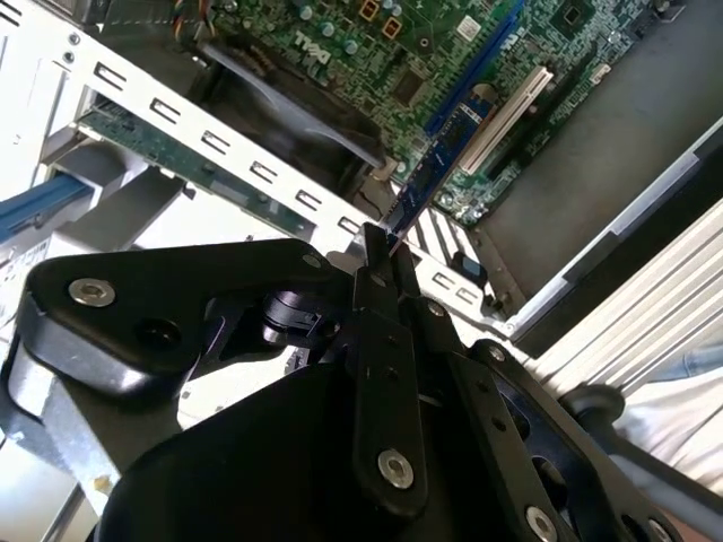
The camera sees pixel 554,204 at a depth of 29.9 cm.
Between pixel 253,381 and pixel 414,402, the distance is 43.1 cm.
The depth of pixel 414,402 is 7.7 cm.
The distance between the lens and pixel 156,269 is 8.3 cm.
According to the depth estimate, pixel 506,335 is 24.0 cm from the camera.
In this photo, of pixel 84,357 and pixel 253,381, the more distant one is pixel 253,381.
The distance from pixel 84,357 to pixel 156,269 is 2.2 cm.
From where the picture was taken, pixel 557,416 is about 10.1 cm away.
